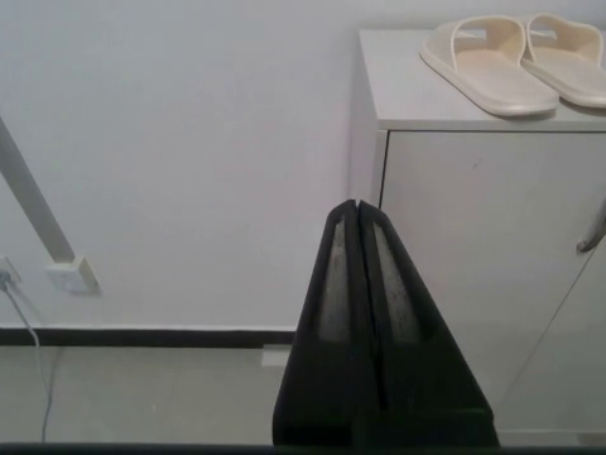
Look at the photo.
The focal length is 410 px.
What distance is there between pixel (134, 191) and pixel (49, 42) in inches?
Roughly 9.3 in in a straight line.
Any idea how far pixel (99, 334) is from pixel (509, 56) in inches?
Approximately 36.9 in.
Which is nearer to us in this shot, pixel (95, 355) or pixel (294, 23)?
It's pixel (294, 23).
